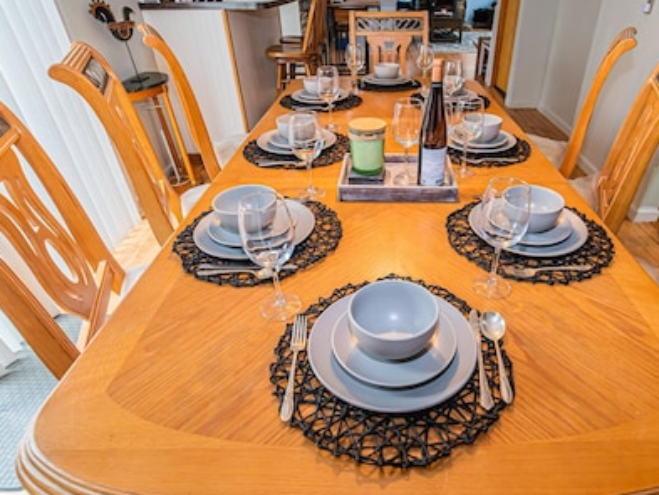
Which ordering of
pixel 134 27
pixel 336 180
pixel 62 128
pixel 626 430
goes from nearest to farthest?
pixel 626 430 → pixel 336 180 → pixel 62 128 → pixel 134 27

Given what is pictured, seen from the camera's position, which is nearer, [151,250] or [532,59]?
[151,250]

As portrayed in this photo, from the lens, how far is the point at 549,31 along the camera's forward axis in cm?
365

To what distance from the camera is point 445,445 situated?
19.0 inches

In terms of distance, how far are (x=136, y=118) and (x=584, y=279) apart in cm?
138

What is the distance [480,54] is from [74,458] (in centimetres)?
589

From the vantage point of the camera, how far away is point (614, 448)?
0.46 m

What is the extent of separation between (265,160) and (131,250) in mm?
1520

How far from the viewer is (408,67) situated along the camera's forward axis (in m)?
2.41

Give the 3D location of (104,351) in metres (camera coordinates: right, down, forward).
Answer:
(-0.34, 0.16, 0.71)

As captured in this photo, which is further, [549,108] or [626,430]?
[549,108]

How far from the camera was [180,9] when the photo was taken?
2.89 metres

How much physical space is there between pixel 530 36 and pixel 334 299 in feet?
13.3

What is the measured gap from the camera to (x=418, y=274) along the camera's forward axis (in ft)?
2.55

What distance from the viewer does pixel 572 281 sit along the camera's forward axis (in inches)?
28.4

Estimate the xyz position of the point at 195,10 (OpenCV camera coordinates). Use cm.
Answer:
(-81, -149, 290)

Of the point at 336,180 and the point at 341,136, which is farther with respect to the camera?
the point at 341,136

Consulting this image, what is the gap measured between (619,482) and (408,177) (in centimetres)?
82

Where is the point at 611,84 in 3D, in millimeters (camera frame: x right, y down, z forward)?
(1869, -1077, 2551)

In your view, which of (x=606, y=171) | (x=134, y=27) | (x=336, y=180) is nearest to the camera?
(x=336, y=180)

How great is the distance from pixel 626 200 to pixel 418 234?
80 centimetres

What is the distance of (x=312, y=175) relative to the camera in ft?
3.89

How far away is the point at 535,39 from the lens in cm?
372
